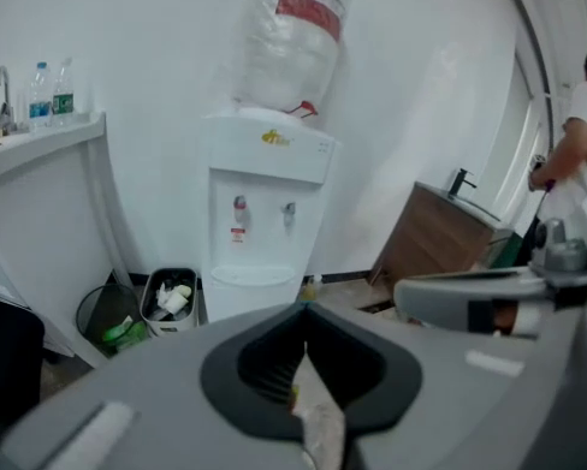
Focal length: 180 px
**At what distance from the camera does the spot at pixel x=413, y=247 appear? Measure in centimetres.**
85.5

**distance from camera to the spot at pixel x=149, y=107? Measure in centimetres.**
37.9

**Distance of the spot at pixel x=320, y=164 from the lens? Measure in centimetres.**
34.7

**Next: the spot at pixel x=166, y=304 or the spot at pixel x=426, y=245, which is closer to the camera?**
spot at pixel x=166, y=304

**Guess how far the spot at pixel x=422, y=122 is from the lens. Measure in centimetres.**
62.3

